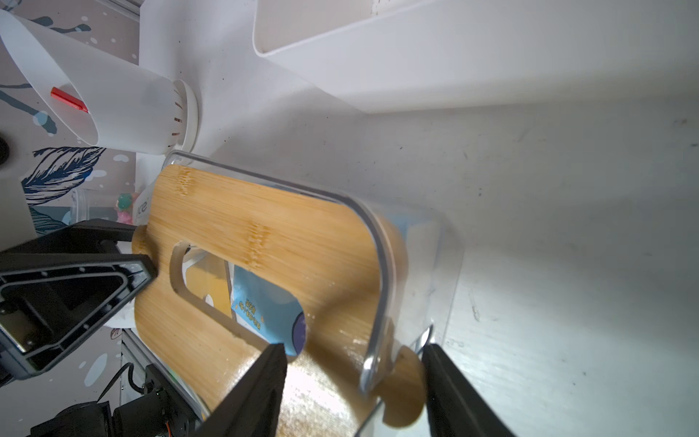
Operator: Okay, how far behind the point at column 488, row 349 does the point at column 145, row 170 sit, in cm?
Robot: 38.4 centimeters.
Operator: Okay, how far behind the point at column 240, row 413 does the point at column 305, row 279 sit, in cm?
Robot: 3.3 centimeters.
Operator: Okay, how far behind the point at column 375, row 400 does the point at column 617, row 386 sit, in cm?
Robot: 3.1 centimeters.
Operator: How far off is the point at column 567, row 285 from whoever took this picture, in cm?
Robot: 12.6 centimeters.
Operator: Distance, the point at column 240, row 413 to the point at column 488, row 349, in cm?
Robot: 14.0 centimeters.
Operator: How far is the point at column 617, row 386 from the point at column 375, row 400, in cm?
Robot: 12.2 centimeters.
